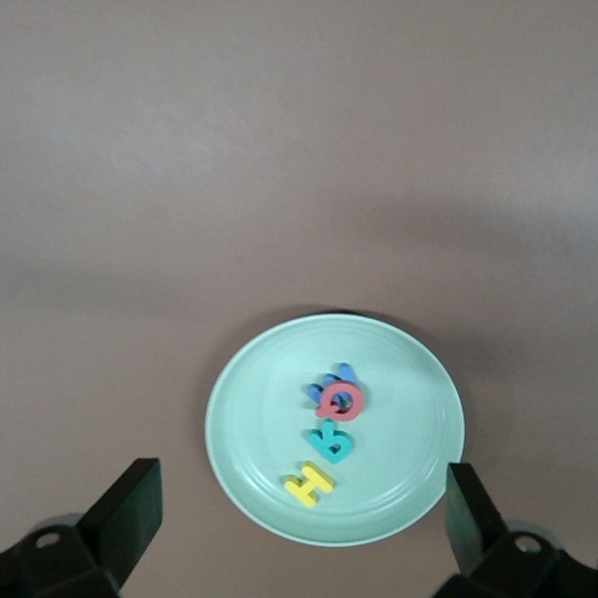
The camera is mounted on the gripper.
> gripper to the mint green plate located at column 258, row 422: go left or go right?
left
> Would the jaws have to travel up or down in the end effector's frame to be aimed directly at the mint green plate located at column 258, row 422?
down
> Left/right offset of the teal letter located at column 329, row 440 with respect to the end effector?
right by 0.005m
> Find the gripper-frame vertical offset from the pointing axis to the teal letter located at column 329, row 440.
down by 0.068m
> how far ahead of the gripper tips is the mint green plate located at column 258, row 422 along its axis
0.226m
